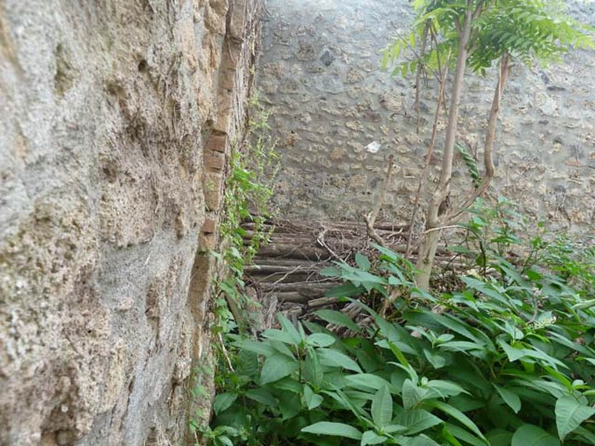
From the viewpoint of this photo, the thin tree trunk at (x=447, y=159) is 4.817 m away.
